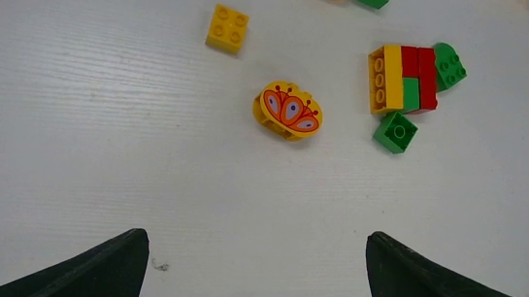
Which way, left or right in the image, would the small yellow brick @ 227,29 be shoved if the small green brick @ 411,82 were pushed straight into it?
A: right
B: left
B: left
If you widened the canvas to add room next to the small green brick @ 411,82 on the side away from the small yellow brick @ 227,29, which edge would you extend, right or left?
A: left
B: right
B: right
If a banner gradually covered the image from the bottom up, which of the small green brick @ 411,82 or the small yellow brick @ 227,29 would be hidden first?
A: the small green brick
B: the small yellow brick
A: the small green brick
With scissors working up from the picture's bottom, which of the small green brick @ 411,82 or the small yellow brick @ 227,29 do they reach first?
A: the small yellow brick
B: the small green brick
B: the small green brick
